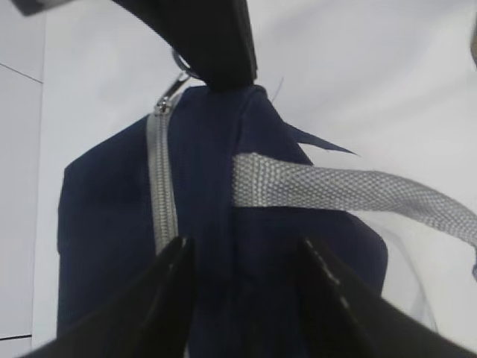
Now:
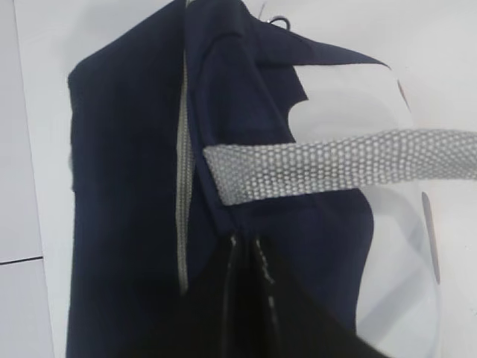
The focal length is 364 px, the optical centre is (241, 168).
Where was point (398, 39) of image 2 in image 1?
[366, 158]
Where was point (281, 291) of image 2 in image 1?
on the gripper
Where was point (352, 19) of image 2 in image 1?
[327, 137]
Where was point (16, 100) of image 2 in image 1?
[9, 178]
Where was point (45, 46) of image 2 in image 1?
[47, 131]
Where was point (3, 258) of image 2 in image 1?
out of view
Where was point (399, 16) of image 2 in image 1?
[366, 138]
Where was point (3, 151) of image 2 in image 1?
out of view
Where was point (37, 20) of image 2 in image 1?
[43, 107]
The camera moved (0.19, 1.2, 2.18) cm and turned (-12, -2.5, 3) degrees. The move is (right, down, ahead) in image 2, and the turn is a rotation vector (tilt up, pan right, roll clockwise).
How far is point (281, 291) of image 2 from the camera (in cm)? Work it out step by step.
Match in image 1: it moves with the camera, so can't triangulate
Estimated depth ≈ 8.4 cm
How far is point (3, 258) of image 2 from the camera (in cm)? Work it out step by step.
Match in image 1: out of view, so can't triangulate
Estimated depth ≈ 40.5 cm
